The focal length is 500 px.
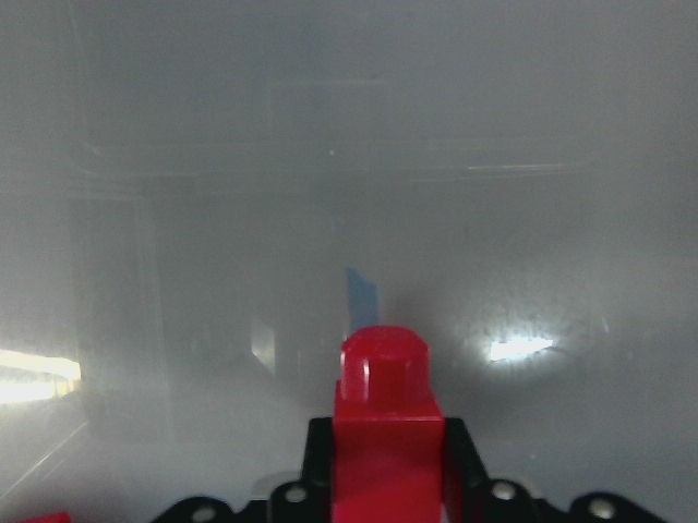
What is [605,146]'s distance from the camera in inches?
6.51

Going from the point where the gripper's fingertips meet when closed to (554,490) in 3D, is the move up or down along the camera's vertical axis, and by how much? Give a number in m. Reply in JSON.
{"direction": "down", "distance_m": 0.026}

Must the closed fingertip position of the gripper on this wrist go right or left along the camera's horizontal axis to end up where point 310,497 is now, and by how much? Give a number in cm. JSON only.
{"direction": "left", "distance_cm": 2.1}

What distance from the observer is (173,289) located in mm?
172

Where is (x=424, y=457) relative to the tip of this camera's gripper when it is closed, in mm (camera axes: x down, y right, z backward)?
(-3, 8, 18)

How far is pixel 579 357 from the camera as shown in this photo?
6.94 inches

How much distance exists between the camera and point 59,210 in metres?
0.17

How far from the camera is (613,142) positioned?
165 millimetres

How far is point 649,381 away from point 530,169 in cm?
8.7

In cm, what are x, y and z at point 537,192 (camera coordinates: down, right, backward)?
(-2.3, 6.1, -16.8)

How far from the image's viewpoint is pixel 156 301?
6.79 inches

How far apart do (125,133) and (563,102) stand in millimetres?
142

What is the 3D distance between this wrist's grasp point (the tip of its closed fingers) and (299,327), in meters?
0.05

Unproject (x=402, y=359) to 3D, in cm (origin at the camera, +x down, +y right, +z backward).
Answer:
(2.8, 1.4, -14.5)

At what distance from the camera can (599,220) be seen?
16.9 cm

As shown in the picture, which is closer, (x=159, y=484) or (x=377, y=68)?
(x=377, y=68)

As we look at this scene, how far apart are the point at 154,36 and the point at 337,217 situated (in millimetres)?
81

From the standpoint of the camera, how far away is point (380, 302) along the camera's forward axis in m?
0.17

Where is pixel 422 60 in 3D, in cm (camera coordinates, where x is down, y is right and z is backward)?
(-6.4, 2.2, -16.1)

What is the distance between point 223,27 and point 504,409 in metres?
0.16

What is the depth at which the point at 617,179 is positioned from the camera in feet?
0.55

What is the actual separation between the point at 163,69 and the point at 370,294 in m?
0.10

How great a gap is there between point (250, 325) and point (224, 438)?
43mm
